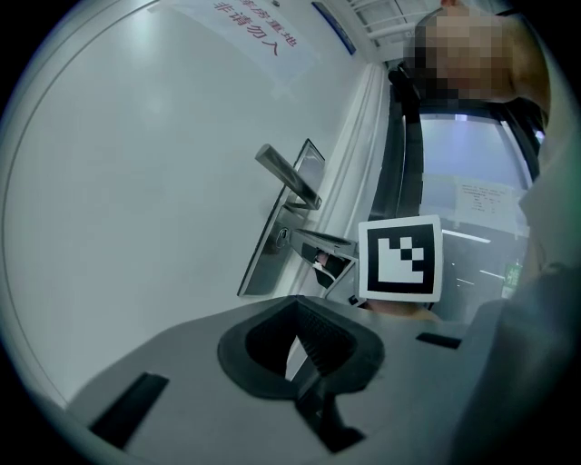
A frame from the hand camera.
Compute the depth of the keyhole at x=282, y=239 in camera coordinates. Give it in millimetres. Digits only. 256
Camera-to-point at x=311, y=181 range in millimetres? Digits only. 284
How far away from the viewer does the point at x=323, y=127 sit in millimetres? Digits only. 283
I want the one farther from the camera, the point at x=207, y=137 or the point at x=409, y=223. point at x=207, y=137
